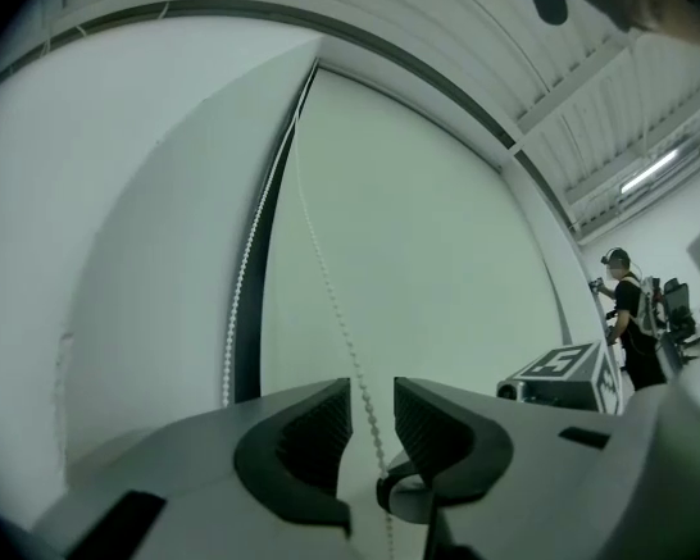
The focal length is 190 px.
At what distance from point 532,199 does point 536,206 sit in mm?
66

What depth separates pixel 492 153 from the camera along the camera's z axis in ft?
3.204

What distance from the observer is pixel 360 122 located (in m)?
0.471

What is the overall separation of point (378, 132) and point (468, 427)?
2.141ft

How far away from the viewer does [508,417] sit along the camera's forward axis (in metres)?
0.043

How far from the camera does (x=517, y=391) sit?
0.108 m

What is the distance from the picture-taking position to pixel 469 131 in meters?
0.866

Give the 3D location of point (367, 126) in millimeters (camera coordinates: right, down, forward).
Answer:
(41, -450, 475)

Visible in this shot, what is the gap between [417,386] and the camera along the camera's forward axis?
83 mm

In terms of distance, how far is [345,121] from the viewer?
0.440 m

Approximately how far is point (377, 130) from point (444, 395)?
654mm

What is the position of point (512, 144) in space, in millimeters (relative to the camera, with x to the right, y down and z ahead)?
(1217, -1070, 1000)

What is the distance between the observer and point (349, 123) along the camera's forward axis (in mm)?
441
